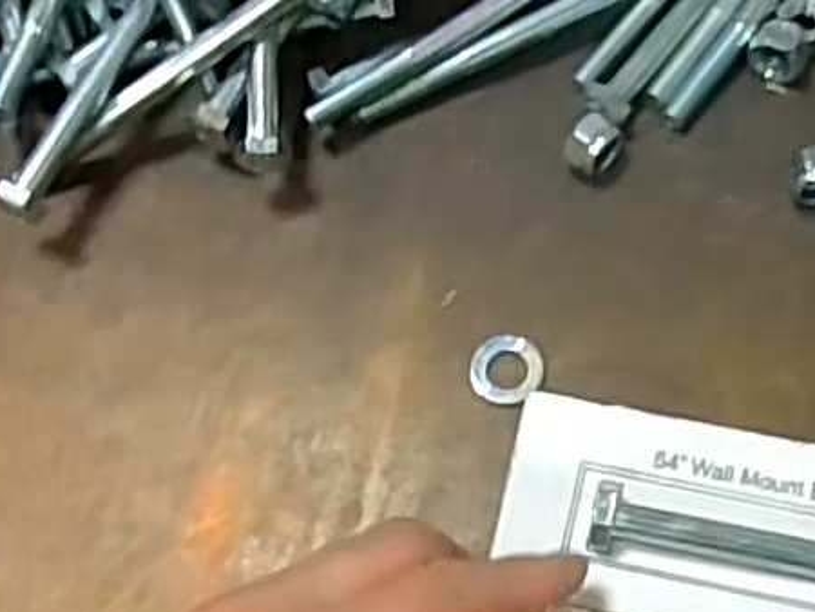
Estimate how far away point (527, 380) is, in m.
0.37
